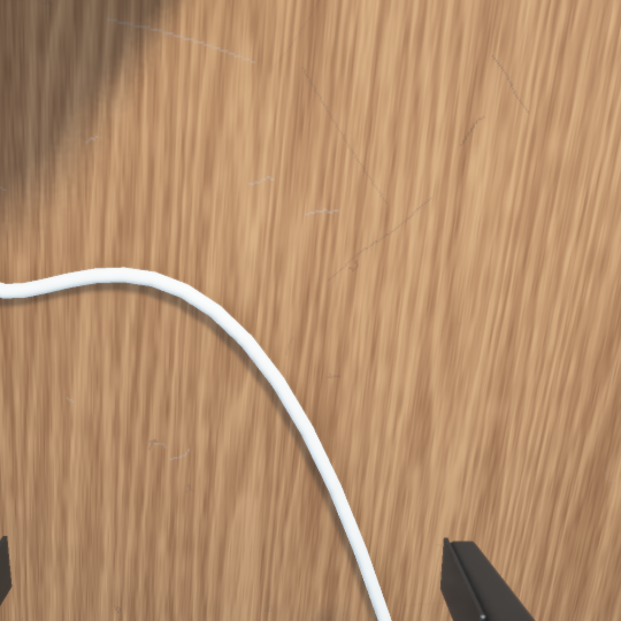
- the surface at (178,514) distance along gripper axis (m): 0.051
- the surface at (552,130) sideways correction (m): right by 0.086
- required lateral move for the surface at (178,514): left
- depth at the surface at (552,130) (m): 0.175
